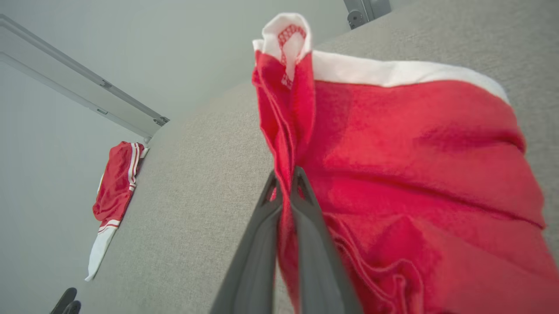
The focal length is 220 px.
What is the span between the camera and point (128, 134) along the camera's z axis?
959mm

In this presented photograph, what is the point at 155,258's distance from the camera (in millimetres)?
300

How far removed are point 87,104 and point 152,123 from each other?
0.26m

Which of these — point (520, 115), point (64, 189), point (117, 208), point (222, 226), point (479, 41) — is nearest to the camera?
point (520, 115)

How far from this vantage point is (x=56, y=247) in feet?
2.33

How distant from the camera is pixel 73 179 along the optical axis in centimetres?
78.0

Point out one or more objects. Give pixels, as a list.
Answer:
- garment [415,153]

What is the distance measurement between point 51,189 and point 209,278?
88.7 centimetres

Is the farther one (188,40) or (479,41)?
(188,40)

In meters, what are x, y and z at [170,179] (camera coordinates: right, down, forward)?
(-0.189, 0.041, 0.373)

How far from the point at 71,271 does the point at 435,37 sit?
3.830 feet

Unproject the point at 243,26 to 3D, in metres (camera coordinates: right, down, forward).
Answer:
(-0.105, -0.375, 0.619)

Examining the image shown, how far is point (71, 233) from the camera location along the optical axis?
752mm

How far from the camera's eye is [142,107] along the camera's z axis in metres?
1.02

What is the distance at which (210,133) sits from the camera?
0.37 m

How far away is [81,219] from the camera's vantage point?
780 mm

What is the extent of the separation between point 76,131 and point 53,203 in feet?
0.91

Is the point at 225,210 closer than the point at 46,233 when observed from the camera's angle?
Yes
